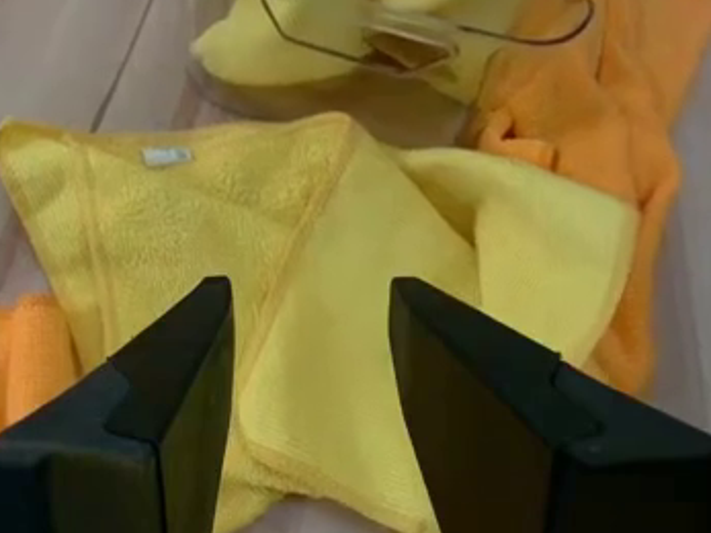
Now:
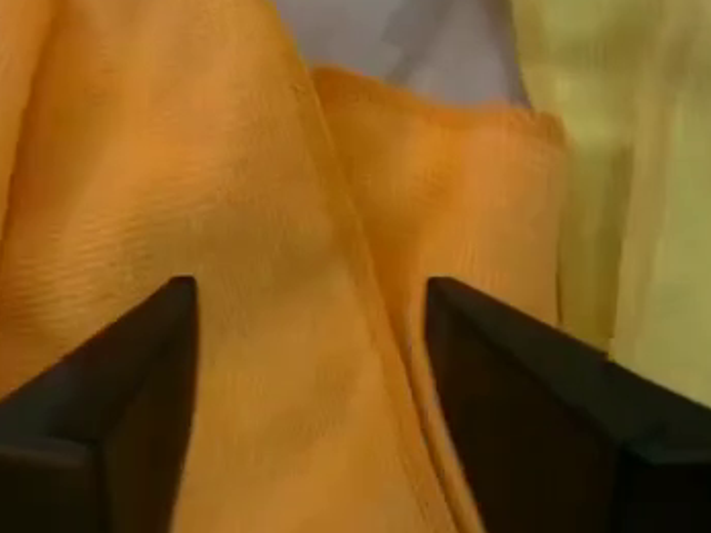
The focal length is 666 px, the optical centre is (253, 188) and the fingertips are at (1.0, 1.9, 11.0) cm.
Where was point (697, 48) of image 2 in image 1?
[106, 247]
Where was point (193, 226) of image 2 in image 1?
out of view
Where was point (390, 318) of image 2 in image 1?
out of view
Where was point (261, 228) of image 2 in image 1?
out of view
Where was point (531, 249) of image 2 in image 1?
[56, 369]
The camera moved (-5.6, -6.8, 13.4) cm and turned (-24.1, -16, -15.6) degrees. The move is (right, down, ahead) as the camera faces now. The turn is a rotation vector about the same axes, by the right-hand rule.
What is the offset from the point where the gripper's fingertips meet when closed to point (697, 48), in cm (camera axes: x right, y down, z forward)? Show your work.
Same point in image 1: (106, 247)
Lens distortion: small
With the camera's turn undone = (106, 247) rotated by (24.1, 16, 15.6) degrees = (321, -57)
Shift in x = 321 − 697 = -376 px
Pixels from centre = 321 − 253 = 68 px
Depth = (focal length × move right − pixels from centre × move ahead) / shift = (666 × (-5.6) − 68 × 13.4) / (-376) = (-3729.6 − 911.2) / (-376) = -4640.8 / (-376) = 12.3 cm
Right of the camera = (x − centre x) × depth / focal length = (697 − 253) × 12.3 / 666 = 8.2 cm
Down from the camera = (y − centre y) × depth / focal length = (48 − 188) × 12.3 / 666 = -2.6 cm
From the fingertips = (right, down, depth) − fingertips = (8.2, -2.6, 12.3) − (1.0, 1.9, 11.0) = (7.2, -4.5, 1.3) cm
Would the fingertips close on that exact spot? no
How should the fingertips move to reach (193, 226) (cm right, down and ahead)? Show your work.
Same point in image 1: out of view, so can't triangulate
Depth by eye ≈ 13.5 cm
Right of the camera = (x − centre x) × depth / focal length = (193 − 253) × 13.5 / 666 = -1.2 cm
Down from the camera = (y − centre y) × depth / focal length = (226 − 188) × 13.5 / 666 = 0.8 cm
From the fingertips = (right, down, depth) − fingertips = (-1.2, 0.8, 13.5) − (1.0, 1.9, 11.0) = (-2.2, -1.1, 2.5) cm
Would the fingertips close on that exact spot? no
